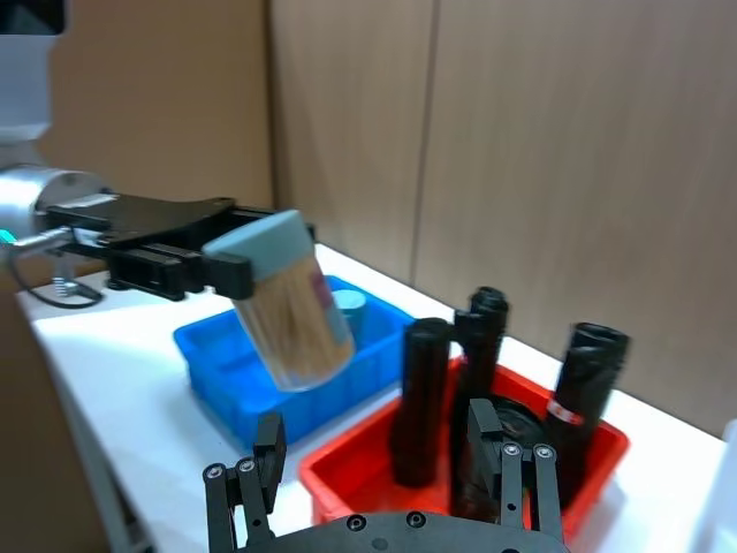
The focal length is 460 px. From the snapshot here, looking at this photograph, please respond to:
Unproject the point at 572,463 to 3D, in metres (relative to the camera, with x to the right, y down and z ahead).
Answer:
(0.179, 0.162, 0.391)

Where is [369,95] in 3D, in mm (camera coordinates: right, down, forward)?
(4, -291, 722)

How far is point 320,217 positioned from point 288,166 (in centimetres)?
13.0

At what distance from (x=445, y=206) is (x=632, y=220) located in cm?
25.8

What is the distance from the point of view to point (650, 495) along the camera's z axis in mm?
427

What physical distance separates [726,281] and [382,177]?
18.93 inches

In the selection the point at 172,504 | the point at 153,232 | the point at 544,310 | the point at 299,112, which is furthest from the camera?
the point at 299,112

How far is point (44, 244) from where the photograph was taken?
0.782ft

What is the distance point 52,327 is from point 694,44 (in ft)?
2.693

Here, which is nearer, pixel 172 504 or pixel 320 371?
pixel 320 371

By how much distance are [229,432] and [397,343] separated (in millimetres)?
205

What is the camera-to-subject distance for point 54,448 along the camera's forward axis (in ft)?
2.636

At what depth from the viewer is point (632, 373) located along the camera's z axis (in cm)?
54.8

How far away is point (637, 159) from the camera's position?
0.477 meters

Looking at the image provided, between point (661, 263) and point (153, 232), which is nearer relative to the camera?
point (153, 232)

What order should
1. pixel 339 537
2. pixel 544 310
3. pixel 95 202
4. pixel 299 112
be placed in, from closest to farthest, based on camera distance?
1. pixel 339 537
2. pixel 95 202
3. pixel 544 310
4. pixel 299 112

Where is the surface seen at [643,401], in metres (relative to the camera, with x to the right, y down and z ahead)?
(0.337, 0.152, 0.548)

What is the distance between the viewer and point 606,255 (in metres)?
0.530

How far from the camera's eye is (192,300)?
0.708 m

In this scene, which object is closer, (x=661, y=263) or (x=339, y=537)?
(x=339, y=537)

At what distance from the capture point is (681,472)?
45.3 cm

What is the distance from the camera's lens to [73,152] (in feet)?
2.284

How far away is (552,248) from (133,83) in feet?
2.247
